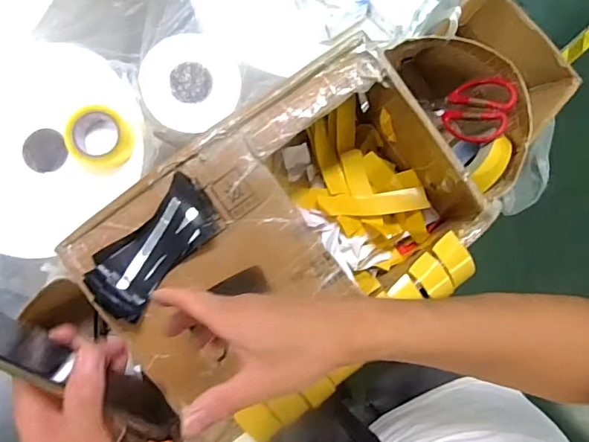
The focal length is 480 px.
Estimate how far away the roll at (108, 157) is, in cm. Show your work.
Opposite edges: (64, 139), (135, 139)
Actual size ≈ 13.1 cm
Apparent size = 135 − 64 = 71 px
Distance from the camera = focal length × actual size / apparent size = 480 × 13.1 / 71 = 88.6 cm
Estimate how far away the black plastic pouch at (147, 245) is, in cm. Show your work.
Opposite edges: (204, 191), (100, 306)
Actual size ≈ 17.8 cm
Apparent size = √((204 − 100)² + (306 − 191)²) = 155 px
Distance from the camera = focal length × actual size / apparent size = 480 × 17.8 / 155 = 55.1 cm
